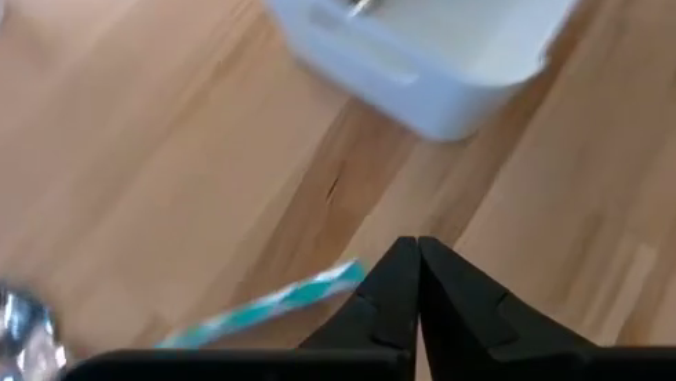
How much distance separates the camera from the blue-handled spoon near (265,311)?
Answer:
20.7 centimeters
Report the depth value at the spot at pixel (563,210).
Answer:
22.1 centimeters
Could you tell me how far apart the blue-handled spoon near (265,311) and the spot at pixel (91,24) really are?
Answer:
18.8 centimeters
For this photo, is the spot at pixel (91,24) or the spot at pixel (582,224) closer to the camera?
Answer:
The spot at pixel (582,224)
How far from the camera would you say the spot at pixel (217,180) is?
Answer:
23.2 centimeters
What is the distance between the spot at pixel (117,200) and the spot at pixel (141,137), measured point to point?
Answer:
3.5 centimeters
